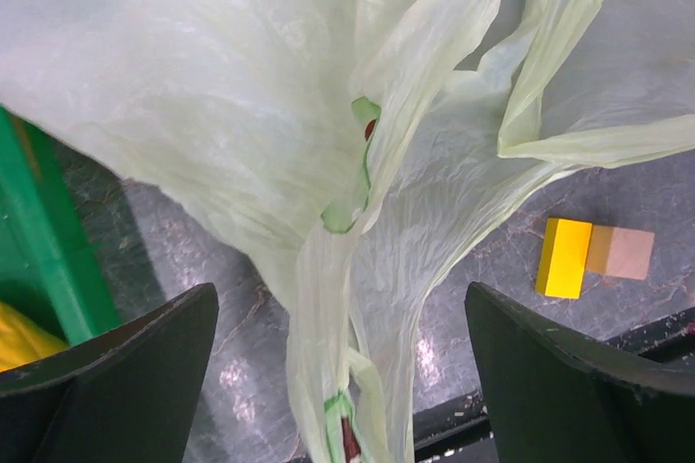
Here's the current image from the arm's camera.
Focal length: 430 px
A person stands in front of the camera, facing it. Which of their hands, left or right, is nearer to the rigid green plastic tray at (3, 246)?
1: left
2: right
2: right
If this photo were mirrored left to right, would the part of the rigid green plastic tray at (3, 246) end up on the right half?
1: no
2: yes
2: yes
